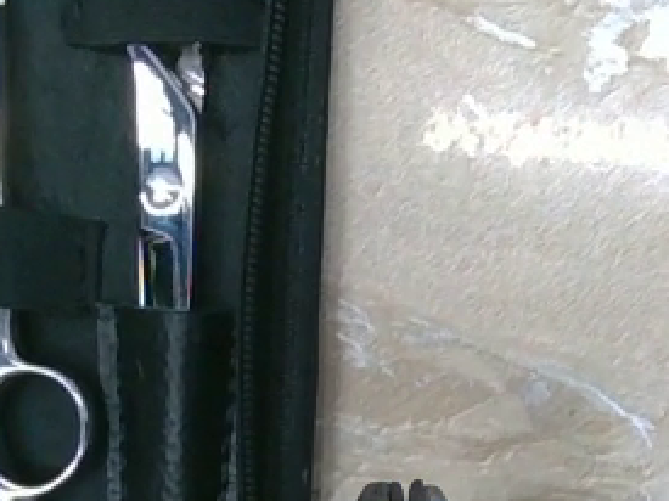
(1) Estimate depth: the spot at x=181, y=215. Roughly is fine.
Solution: 174 mm.
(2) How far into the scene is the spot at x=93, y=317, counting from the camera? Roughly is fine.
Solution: 180 mm.
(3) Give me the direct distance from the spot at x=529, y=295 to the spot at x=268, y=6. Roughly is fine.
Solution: 67 mm.
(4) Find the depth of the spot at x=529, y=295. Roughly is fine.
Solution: 174 mm.
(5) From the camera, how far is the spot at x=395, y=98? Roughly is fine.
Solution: 180 mm.
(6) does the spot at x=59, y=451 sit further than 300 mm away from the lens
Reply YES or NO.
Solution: NO.
